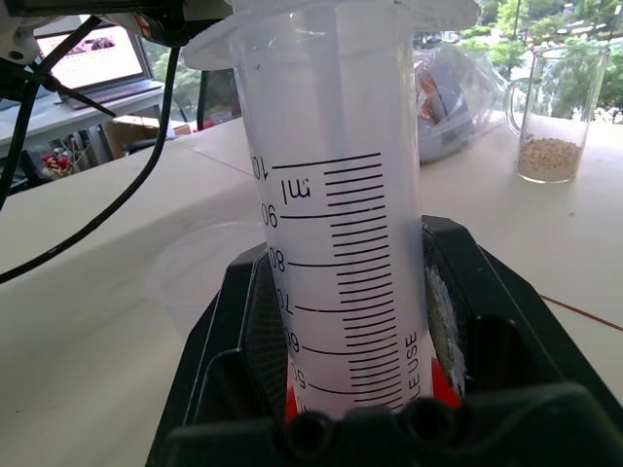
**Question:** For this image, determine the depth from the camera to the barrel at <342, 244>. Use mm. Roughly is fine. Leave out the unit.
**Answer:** 73

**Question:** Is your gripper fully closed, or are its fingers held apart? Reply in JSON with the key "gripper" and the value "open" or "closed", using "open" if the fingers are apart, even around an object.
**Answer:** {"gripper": "open"}

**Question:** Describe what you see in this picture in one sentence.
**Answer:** A black gripper holds a large, translucent plastic syringe barrel with black markings above a pale table, with a clear glass mug, a plastic bag and a screen in the background.

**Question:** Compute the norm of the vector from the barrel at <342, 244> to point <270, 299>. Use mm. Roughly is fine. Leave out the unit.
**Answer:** 19

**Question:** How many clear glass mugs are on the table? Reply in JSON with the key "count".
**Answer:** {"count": 1}

